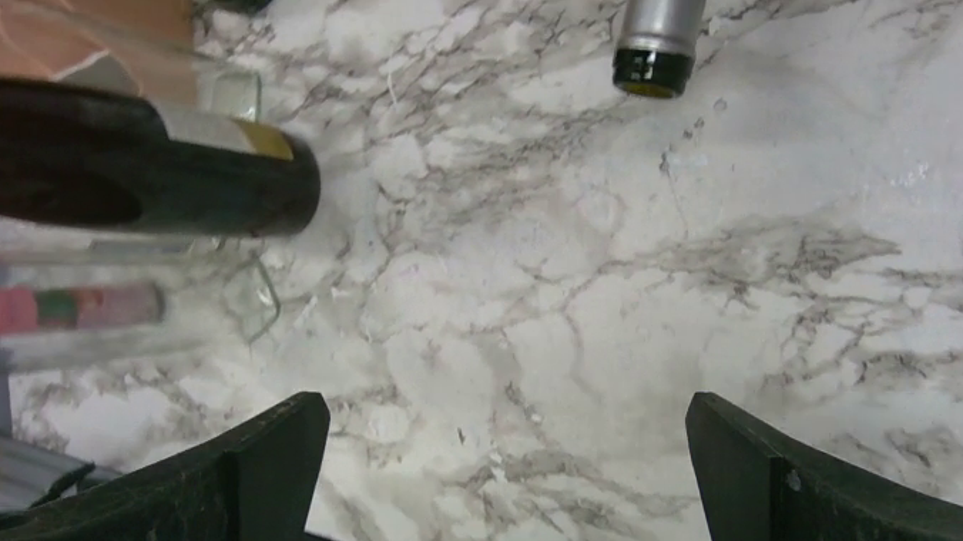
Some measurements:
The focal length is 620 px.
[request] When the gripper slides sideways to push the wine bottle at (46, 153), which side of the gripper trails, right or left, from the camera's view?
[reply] Right
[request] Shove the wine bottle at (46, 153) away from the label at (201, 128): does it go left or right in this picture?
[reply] Left
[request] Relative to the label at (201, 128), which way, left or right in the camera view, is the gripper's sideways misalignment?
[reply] Right
